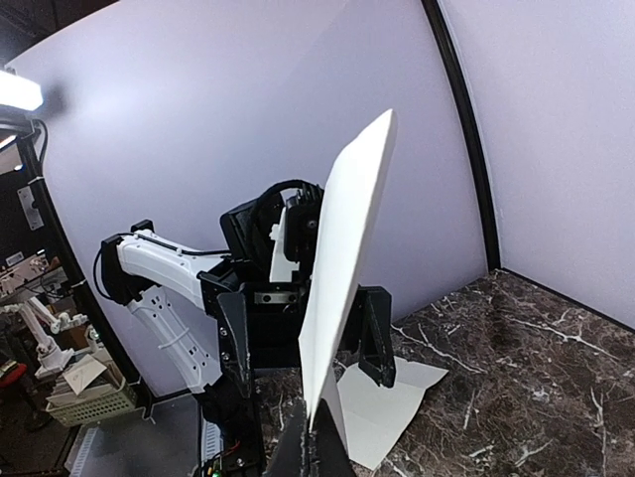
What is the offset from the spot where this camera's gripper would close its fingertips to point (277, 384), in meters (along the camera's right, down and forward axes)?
(-0.069, 0.270, 0.619)

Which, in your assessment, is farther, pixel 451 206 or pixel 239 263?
pixel 451 206

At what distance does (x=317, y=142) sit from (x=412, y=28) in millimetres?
391

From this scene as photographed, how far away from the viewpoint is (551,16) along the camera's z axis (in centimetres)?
41.2

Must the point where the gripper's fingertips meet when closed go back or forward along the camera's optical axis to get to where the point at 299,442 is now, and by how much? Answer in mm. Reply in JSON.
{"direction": "back", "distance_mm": 24}

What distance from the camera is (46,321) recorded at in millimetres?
983

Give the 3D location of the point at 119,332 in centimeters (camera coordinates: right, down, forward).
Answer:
(-45.2, 22.2, 71.0)

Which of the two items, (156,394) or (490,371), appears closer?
(490,371)

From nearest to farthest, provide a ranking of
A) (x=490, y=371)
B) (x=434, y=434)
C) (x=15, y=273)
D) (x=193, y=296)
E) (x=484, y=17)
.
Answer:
(x=193, y=296), (x=434, y=434), (x=490, y=371), (x=484, y=17), (x=15, y=273)

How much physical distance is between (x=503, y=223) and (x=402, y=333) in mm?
405

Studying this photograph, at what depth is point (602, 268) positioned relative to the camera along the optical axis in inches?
19.95

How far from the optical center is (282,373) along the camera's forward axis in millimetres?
746

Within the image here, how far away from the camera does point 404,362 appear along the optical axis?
64.7 centimetres

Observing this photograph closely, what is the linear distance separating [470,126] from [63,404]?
1.294 m

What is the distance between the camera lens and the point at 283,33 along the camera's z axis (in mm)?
646

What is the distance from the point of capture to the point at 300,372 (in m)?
0.731

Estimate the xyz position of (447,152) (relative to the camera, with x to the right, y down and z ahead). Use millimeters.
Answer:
(354, -219, 794)

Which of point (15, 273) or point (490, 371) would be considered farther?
point (15, 273)

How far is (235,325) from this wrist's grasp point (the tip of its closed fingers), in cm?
13.2

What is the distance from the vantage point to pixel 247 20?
0.622 meters

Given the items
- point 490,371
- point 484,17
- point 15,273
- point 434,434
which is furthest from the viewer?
point 15,273

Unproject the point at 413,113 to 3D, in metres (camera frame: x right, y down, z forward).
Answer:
(0.252, -0.300, 0.752)

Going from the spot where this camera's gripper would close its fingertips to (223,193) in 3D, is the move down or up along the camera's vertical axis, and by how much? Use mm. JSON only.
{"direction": "up", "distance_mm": 148}

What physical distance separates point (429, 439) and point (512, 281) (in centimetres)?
49.1

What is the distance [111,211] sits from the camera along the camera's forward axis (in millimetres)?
647

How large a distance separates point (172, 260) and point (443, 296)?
2.185 feet

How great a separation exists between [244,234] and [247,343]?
14.1cm
